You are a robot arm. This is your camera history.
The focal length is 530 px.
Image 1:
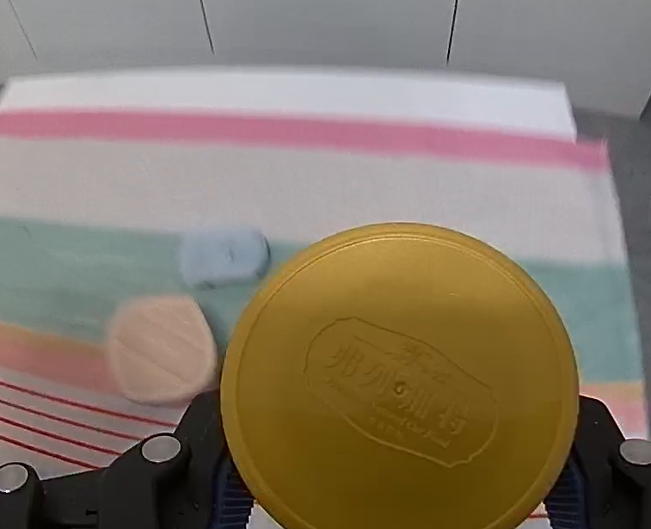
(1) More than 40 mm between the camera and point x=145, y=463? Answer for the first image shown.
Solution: yes
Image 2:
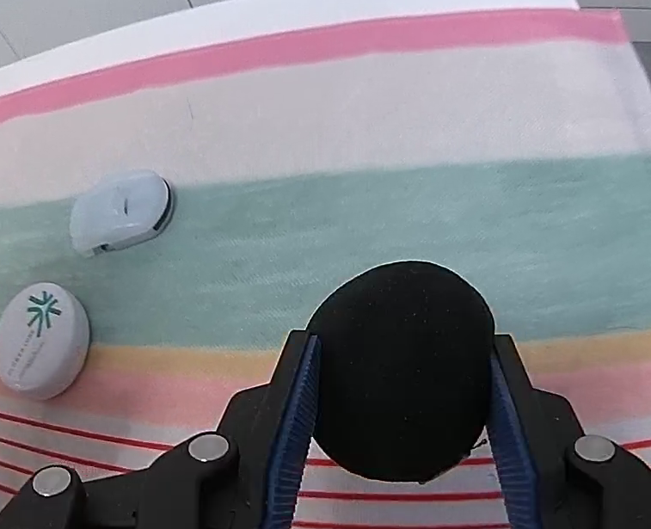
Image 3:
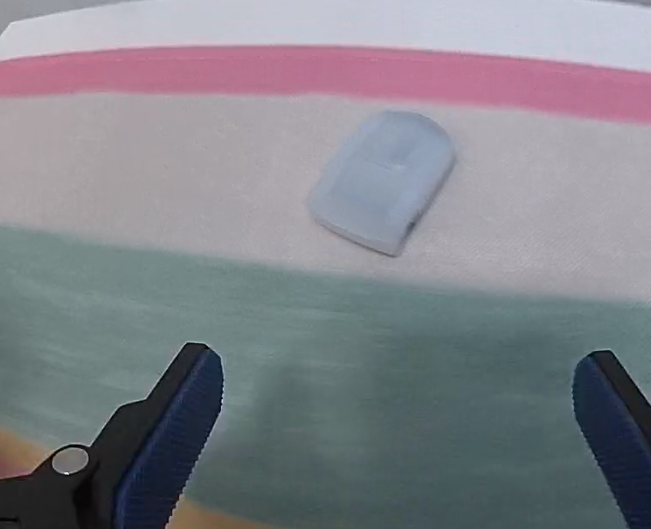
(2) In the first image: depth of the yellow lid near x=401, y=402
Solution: Close to 82 mm.
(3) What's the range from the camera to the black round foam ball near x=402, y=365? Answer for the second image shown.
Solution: Looks like 114 mm.
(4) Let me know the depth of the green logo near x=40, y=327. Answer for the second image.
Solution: I'd estimate 214 mm.
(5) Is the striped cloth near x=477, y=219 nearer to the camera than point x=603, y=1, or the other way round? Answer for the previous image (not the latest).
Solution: The nearer one is the striped cloth near x=477, y=219.
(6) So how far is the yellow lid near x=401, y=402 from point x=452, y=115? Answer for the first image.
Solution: Close to 352 mm.
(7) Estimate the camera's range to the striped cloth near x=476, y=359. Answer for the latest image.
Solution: Estimated at 164 mm.
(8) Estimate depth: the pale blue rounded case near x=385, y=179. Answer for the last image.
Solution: Looks like 201 mm.
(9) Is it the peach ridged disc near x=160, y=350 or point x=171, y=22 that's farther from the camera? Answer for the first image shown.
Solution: My answer is point x=171, y=22.
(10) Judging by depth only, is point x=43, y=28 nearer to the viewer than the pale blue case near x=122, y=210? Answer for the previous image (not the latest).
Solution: no
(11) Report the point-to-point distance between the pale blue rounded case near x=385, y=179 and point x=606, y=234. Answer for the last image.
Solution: It's about 86 mm.
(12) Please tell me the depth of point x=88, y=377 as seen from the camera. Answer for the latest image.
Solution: Roughly 186 mm from the viewpoint.
